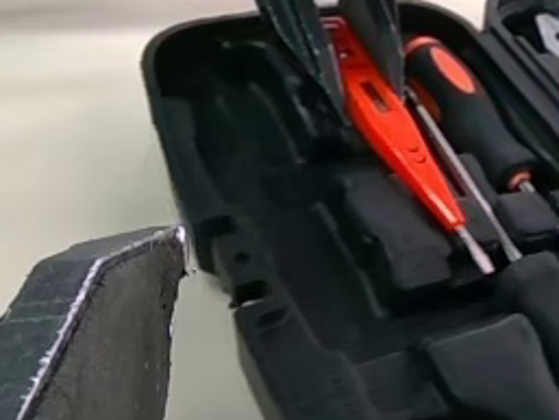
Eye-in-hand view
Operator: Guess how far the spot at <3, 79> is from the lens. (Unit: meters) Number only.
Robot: 0.347
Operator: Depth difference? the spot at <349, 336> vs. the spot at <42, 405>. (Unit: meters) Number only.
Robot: 0.194
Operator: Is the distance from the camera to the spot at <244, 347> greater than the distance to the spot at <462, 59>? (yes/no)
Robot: no
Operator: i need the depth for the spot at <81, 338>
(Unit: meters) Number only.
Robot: 0.072
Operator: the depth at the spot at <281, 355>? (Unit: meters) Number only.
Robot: 0.235
